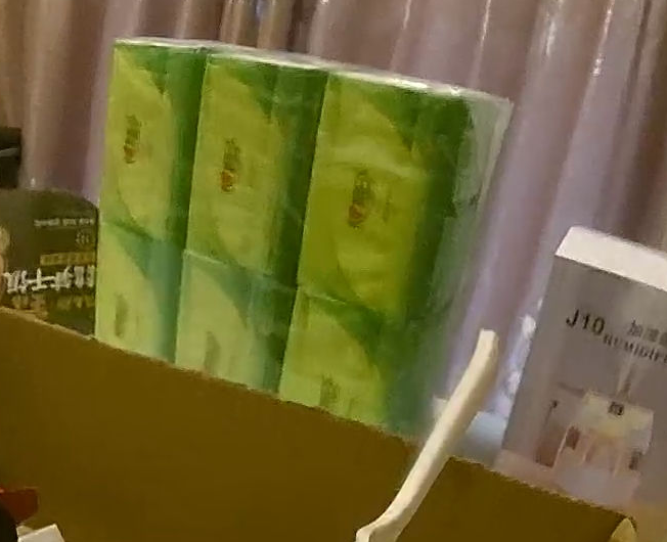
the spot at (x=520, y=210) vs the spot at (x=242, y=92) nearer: The spot at (x=242, y=92).
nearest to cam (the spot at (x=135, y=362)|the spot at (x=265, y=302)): The spot at (x=135, y=362).
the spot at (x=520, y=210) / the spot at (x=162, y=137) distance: 109.1 cm.
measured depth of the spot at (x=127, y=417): 33.5 cm.
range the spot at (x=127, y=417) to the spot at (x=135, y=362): 2.8 cm.
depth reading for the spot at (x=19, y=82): 165.9 cm.
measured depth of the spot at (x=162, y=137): 48.6 cm.
